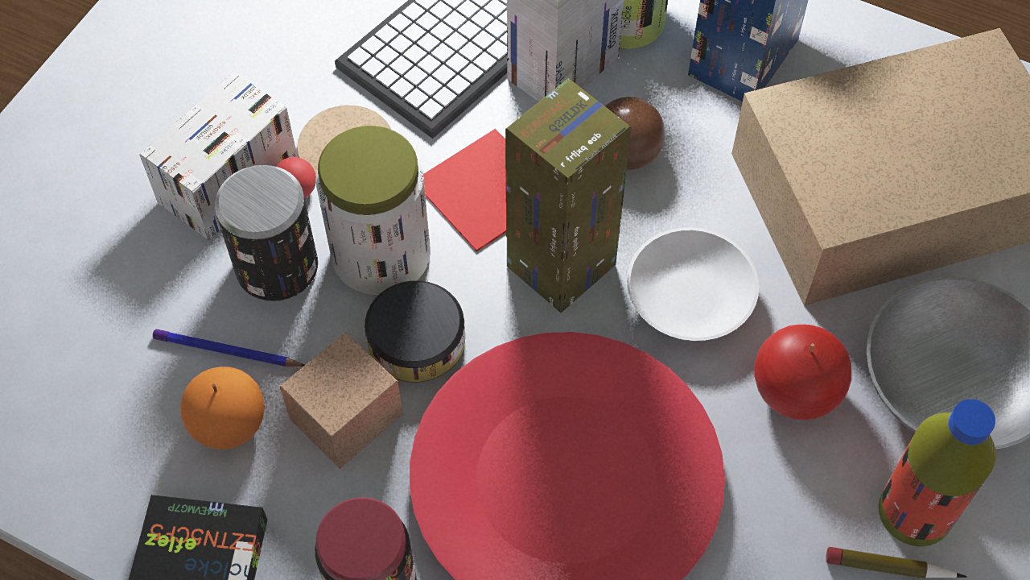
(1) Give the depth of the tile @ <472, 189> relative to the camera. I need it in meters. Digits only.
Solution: 1.34
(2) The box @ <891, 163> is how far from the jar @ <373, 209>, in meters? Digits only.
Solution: 0.45
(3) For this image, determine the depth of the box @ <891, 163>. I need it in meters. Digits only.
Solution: 1.24
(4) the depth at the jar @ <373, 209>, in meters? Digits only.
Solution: 1.17
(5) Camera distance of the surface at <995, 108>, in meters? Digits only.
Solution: 1.27
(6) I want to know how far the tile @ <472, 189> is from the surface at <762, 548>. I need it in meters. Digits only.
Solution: 0.42
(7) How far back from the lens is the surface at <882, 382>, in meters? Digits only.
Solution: 1.22
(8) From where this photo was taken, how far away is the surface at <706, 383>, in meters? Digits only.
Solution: 1.24
